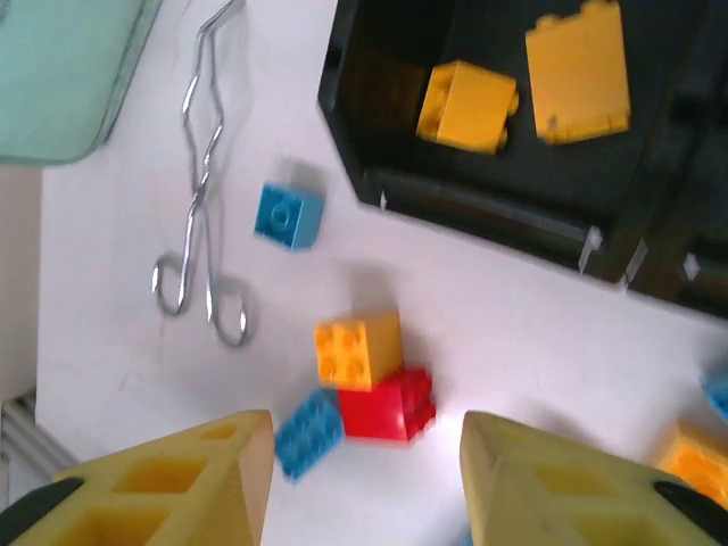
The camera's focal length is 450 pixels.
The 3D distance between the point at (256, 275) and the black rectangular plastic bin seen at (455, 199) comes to 16.5 centimeters.
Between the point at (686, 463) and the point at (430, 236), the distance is 14.4 centimeters.
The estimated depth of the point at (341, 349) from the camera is 22.6 centimeters.
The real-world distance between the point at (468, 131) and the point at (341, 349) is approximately 12.0 centimeters.
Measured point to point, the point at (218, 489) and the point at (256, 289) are 24.8 centimeters apart.
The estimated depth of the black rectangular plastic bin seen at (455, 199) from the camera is 18.4 centimeters.
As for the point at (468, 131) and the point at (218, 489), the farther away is the point at (468, 131).
